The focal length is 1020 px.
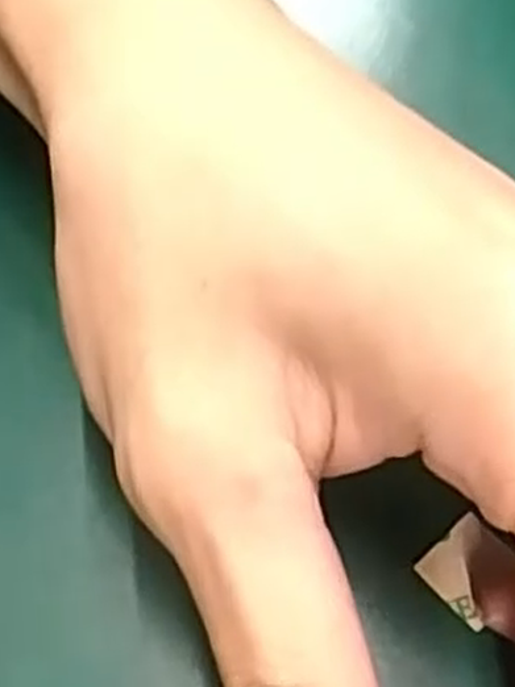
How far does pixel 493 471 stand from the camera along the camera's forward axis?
11.8 cm

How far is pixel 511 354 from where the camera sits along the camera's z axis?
0.12 m

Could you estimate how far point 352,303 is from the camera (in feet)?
0.41

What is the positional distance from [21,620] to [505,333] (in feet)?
0.32

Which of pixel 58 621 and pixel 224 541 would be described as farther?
pixel 58 621

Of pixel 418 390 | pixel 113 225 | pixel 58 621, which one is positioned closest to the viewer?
pixel 418 390

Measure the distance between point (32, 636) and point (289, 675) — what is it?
0.06 m

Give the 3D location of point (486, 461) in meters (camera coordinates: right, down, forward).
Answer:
(0.027, 0.014, 0.118)

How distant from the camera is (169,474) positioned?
0.13 meters

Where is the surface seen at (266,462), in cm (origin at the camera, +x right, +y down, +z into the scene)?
(0.1, 1.6, 13.2)

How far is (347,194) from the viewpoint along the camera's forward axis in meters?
0.13

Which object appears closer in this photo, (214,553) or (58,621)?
(214,553)

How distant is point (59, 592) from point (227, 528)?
0.05m

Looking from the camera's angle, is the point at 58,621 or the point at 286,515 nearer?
the point at 286,515

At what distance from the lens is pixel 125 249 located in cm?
14.2

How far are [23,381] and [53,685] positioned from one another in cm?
5.6

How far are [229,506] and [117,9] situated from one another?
78 mm

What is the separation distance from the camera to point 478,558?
6.79 inches

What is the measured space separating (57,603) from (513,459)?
8.8 cm

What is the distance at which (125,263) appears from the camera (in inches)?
5.56

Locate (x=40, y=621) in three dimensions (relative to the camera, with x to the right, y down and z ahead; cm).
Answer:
(-3.6, 4.6, 16.9)

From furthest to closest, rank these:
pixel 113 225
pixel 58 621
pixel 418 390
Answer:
pixel 58 621 > pixel 113 225 > pixel 418 390

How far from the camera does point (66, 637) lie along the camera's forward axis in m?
0.17
